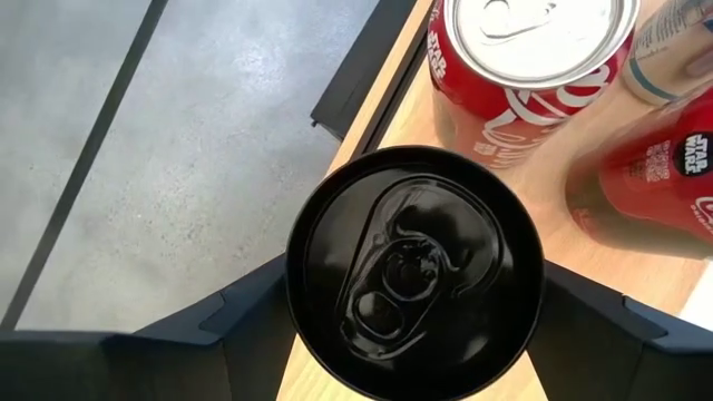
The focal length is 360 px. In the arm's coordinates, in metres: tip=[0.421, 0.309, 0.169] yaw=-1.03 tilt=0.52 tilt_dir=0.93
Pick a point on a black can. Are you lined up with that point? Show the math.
Black can: at (417, 273)
Where the gripper would land: (393, 267)
Error right in the picture: about 0.009 m
Error up in the picture: about -0.001 m
Picture right, in the arm's axes = (cos(yaw), sin(yaw)) = (cos(-1.03), sin(-1.03)) = (0.515, -0.857)
Picture up, in the arm's axes = (-sin(yaw), cos(yaw)) = (0.857, 0.515)
Move = error right * picture right + error up * picture up = 0.009 * (0.515, -0.857) + (-0.001) * (0.857, 0.515) = (0.004, -0.008) m
New position = tip + move = (0.421, 0.309) + (0.004, -0.008) = (0.425, 0.301) m
Distance to move = sqrt(0.004^2 + (-0.008)^2) = 0.009 m
Lined up (within 0.02 m)? 0.009 < 0.02, so yes
